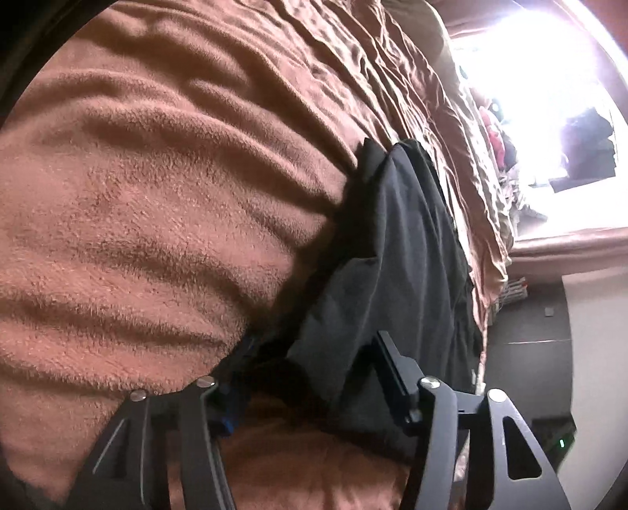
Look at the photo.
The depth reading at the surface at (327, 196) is 6.0 inches.
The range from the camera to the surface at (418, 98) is 18.1 inches.
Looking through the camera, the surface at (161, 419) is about 2.3 inches away.
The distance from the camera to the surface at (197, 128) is 3.5 inches.
